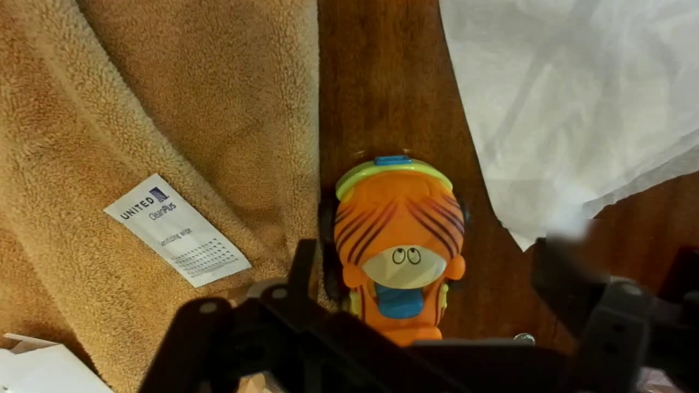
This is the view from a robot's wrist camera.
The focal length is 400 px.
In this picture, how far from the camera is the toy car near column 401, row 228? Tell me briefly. I'd estimate 21.7 cm.
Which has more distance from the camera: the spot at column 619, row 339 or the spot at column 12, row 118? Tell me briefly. The more distant is the spot at column 12, row 118.
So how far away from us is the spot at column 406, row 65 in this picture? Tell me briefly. That's 24.0 cm.
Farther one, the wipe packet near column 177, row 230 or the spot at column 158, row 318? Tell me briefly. That's the spot at column 158, row 318.
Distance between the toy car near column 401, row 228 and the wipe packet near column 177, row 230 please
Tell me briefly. It comes to 13.8 cm.
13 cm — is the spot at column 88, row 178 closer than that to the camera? nope
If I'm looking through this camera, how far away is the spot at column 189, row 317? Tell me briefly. The camera is 10.4 cm from the spot at column 189, row 317.
